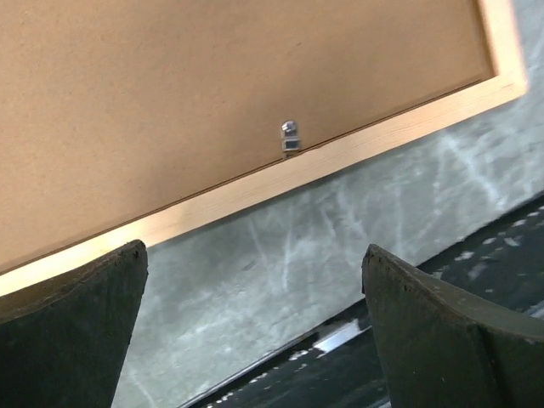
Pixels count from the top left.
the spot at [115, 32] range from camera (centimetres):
17.0
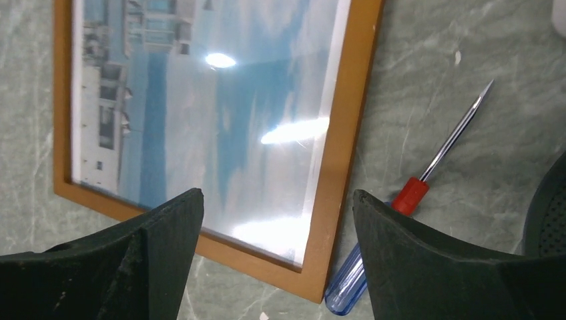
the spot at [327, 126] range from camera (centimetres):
21.3
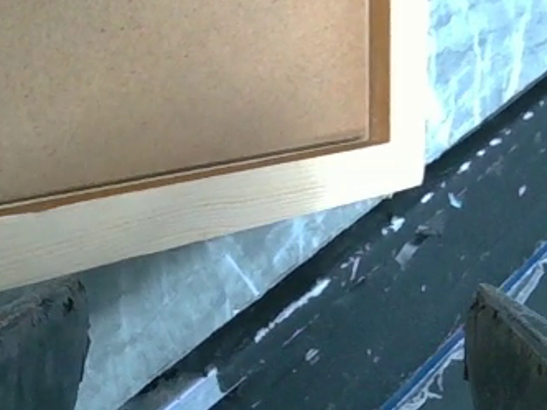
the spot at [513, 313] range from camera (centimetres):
11.8
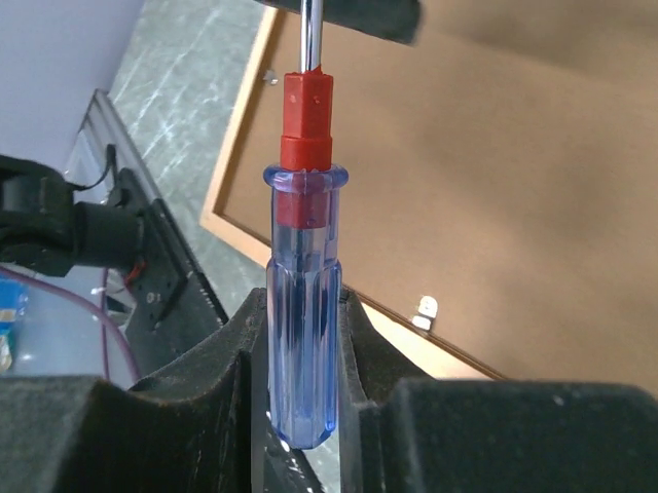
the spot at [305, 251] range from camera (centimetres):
12.0
